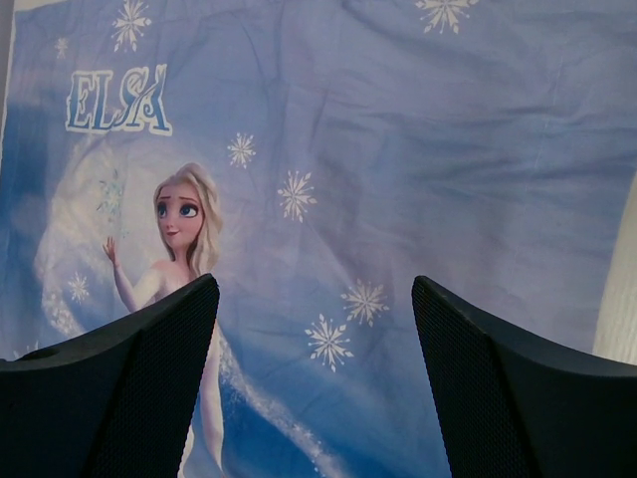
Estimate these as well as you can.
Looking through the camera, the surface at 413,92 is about 27.8 centimetres away.
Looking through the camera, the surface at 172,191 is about 40.2 centimetres away.
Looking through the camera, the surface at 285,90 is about 33.3 centimetres away.
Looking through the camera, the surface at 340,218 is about 29.8 centimetres away.
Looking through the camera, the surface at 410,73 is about 27.9 centimetres away.
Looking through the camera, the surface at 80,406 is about 6.6 centimetres away.
